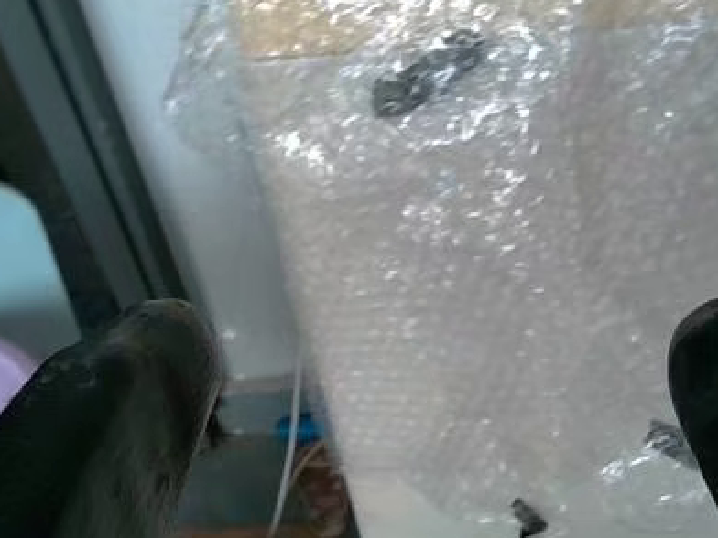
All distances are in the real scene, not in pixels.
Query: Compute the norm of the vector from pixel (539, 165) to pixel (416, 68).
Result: About 0.064 m apart.
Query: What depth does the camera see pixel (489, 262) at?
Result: It's 0.328 m away.
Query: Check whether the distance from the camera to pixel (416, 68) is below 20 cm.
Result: no
